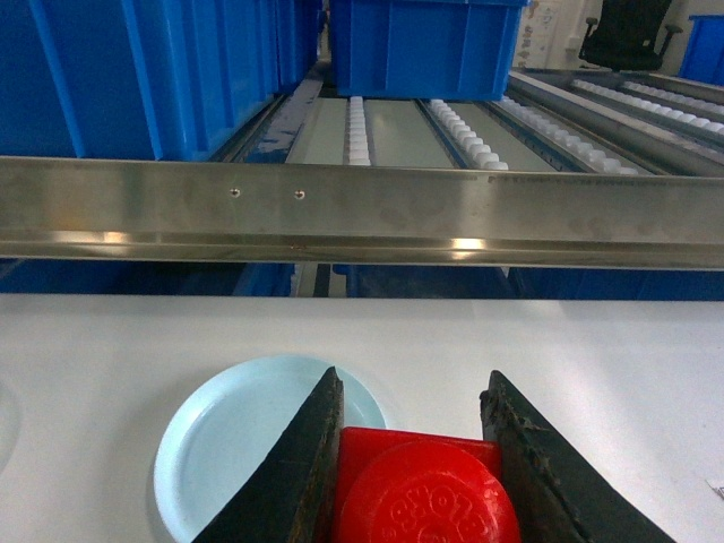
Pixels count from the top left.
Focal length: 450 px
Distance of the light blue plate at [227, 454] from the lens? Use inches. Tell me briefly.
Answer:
Roughly 14.3 inches.
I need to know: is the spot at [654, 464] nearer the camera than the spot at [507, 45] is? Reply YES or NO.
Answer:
YES
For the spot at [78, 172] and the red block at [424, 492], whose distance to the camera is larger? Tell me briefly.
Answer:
My answer is the spot at [78, 172].
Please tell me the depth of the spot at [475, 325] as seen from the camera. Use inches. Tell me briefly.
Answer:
Maybe 19.9 inches.
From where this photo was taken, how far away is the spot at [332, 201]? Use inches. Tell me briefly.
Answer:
Depth: 15.8 inches.
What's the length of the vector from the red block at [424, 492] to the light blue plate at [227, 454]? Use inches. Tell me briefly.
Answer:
About 13.3 inches apart.
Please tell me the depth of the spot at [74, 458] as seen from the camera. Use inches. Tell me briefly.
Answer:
That's 14.1 inches.
